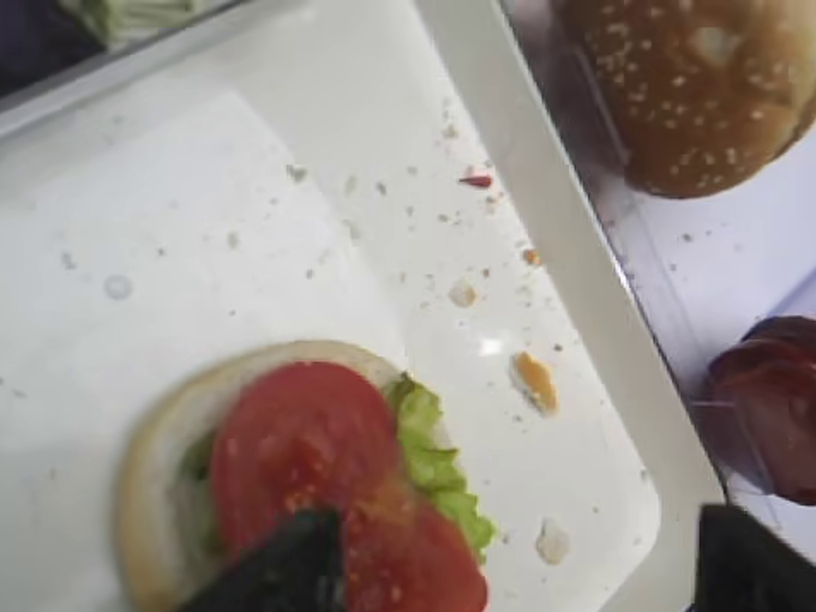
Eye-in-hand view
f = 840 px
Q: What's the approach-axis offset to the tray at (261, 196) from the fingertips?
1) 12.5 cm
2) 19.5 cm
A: 1
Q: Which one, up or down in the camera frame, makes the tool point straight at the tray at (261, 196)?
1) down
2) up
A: 2
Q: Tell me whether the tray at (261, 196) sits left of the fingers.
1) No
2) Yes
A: 2
